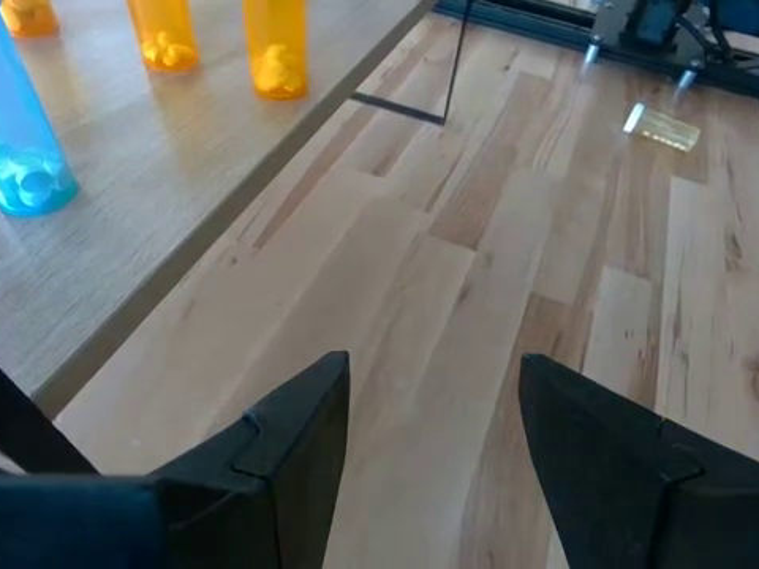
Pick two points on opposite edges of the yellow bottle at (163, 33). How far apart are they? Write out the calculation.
True size ≈ 2.2 cm
Edges: (138, 39), (191, 28)
Size in pixels = √((191 - 138)² + (39 - 28)²) = 54 px
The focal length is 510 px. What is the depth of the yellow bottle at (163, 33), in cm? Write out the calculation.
Distance from the camera = focal length × true size / size in pixels = 510 × 2.2 / 54 = 20.8 cm
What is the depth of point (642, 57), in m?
0.57
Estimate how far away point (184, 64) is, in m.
0.21
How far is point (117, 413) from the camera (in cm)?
27.1
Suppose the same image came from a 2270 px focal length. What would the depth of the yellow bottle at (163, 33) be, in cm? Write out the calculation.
Distance from the camera = focal length × true size / size in pixels = 2270 × 2.2 / 54 = 92.5 cm
